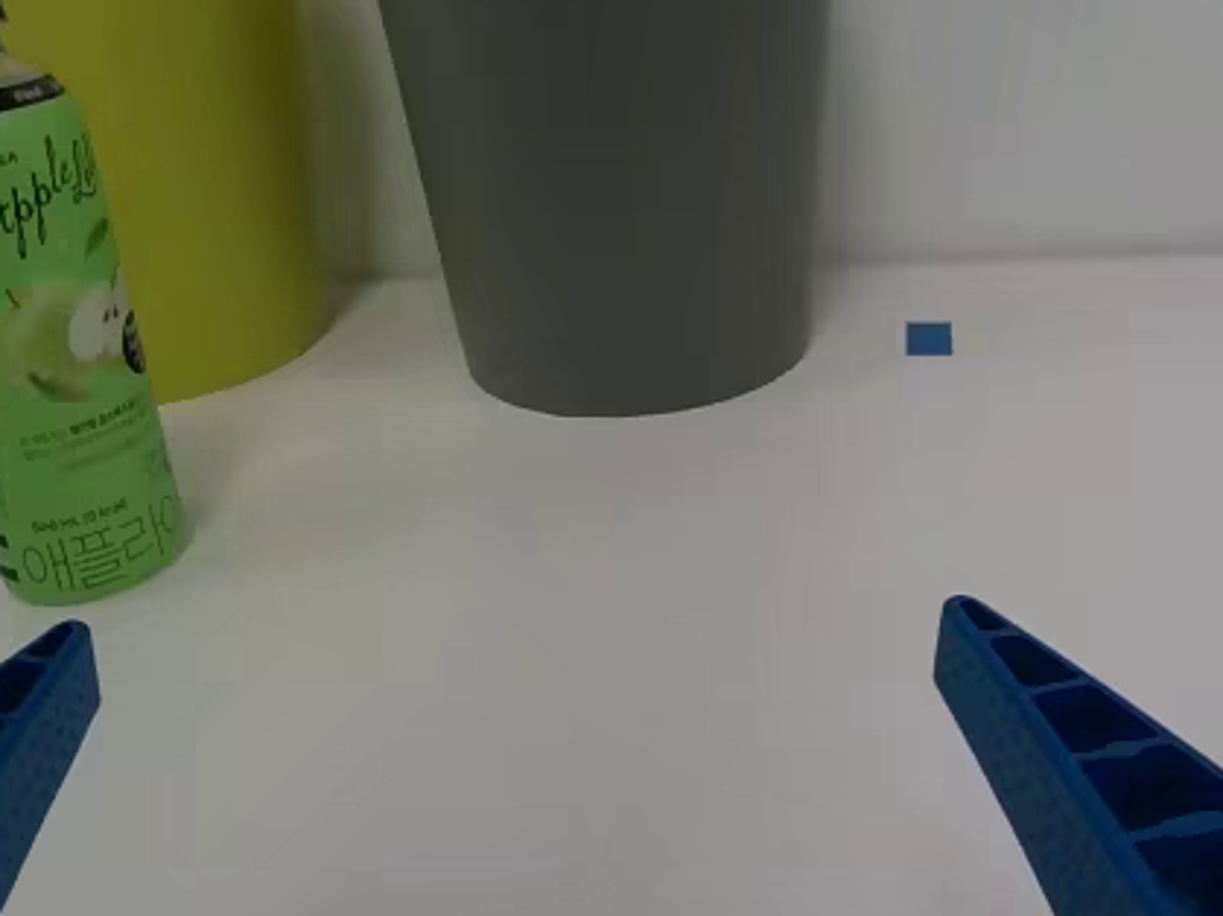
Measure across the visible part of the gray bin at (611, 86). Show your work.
Physical size ≈ 16.5 cm
Edge pixels: (413, 133), (821, 82)
Size in pixels = √((821 − 413)² + (133 − 82)²) = 411 px
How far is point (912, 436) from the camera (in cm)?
42.5
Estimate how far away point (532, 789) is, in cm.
27.9
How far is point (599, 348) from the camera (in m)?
0.458
